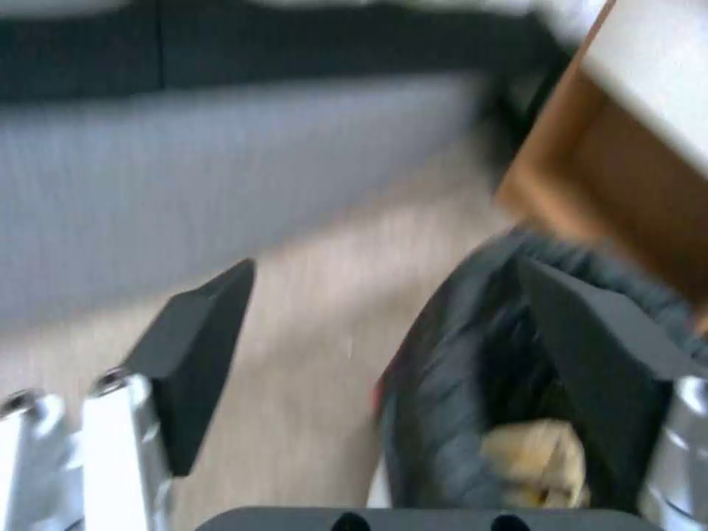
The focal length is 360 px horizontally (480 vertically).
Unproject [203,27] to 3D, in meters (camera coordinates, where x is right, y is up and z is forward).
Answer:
(-0.152, 0.181, 0.356)

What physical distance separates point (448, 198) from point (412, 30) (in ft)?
1.068

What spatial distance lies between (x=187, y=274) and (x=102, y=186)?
0.157 metres

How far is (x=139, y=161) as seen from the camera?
373 millimetres

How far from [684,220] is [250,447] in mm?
988

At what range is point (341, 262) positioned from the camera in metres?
0.591

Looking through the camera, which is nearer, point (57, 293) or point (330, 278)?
point (57, 293)

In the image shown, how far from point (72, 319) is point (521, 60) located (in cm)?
82.9

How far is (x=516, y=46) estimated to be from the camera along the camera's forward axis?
2.257 ft

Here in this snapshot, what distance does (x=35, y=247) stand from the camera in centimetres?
37.0

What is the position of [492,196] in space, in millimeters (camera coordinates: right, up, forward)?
(316, 128, 836)

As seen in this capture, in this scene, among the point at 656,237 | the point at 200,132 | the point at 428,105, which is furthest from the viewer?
the point at 656,237

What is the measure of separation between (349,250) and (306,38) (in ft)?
0.866

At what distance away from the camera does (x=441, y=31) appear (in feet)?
1.766

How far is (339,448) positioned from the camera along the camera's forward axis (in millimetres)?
442

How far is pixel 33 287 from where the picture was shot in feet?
1.307

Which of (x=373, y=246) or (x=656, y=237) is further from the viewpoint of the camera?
(x=656, y=237)

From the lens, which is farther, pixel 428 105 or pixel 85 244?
pixel 428 105

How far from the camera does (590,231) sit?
2.524 feet

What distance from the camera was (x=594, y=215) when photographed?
80.8cm

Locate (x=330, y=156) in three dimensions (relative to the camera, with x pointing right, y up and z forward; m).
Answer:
(-0.040, 0.129, 0.548)

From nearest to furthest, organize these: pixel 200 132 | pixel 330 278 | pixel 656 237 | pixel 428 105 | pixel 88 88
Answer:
pixel 88 88
pixel 200 132
pixel 330 278
pixel 428 105
pixel 656 237

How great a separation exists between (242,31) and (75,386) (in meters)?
0.339
